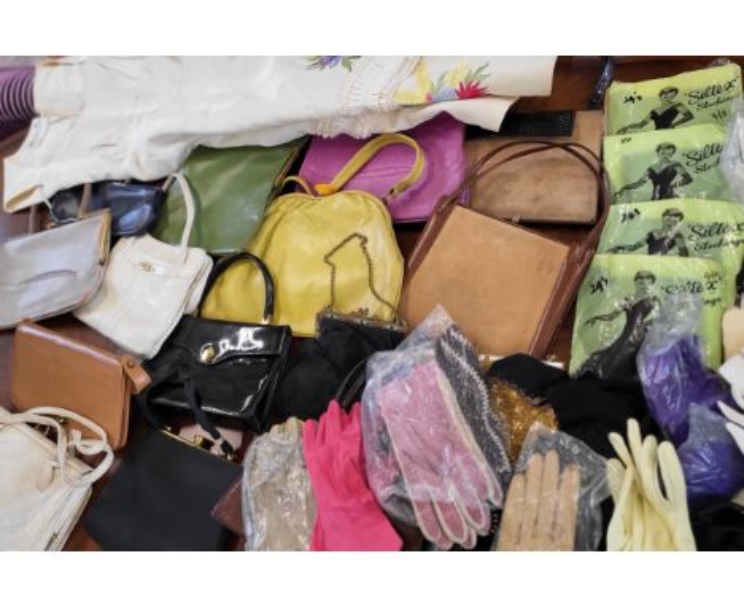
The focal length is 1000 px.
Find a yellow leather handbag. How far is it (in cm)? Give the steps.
Pixel: (321, 253)
Edge pixels: (226, 320), (423, 167)
Size in the image = √((423 - 226)² + (320 - 167)²) = 249 px
True size ≈ 34.8 cm
Distance = focal length × true size / size in the image = 1000 × 34.8 / 249 = 139.8 cm
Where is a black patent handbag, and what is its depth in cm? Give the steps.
Pixel: (221, 364)
Edge pixels: (147, 413), (272, 280)
Size in the image = √((272 - 147)² + (413 - 280)²) = 183 px
True size ≈ 24.6 cm
Distance = focal length × true size / size in the image = 1000 × 24.6 / 183 = 134.4 cm
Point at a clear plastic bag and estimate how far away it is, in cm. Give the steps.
Pixel: (426, 442)
Edge pixels: (401, 344), (452, 544)
Size in the image = √((452 - 401)² + (544 - 344)²) = 206 px
True size ≈ 23.7 cm
Distance = focal length × true size / size in the image = 1000 × 23.7 / 206 = 115.0 cm
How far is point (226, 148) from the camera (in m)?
1.524
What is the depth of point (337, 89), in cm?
139.4
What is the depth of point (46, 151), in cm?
159.3
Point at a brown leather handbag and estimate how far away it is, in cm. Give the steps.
Pixel: (498, 266)
Edge pixels: (415, 324), (600, 162)
Size in the image = √((600 - 415)² + (324 - 162)²) = 246 px
True size ≈ 32.4 cm
Distance = focal length × true size / size in the image = 1000 × 32.4 / 246 = 131.7 cm
